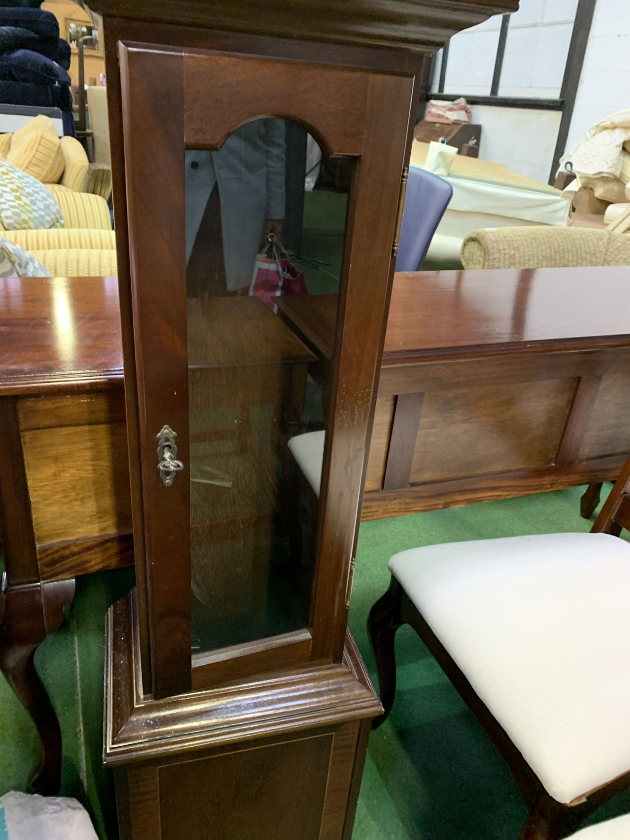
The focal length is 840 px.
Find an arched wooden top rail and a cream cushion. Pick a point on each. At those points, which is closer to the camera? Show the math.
Arched wooden top rail: at (270, 97), depth: about 92.2 cm
Cream cushion: at (38, 149), depth: about 459.8 cm
Depths: 92.2 < 459.8
Answer: arched wooden top rail
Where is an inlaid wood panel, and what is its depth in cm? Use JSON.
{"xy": [489, 429], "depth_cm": 180.2}
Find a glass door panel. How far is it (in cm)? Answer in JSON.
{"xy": [260, 374], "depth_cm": 113.6}
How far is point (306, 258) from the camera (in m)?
1.053
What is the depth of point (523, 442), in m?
1.865
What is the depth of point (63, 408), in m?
1.338
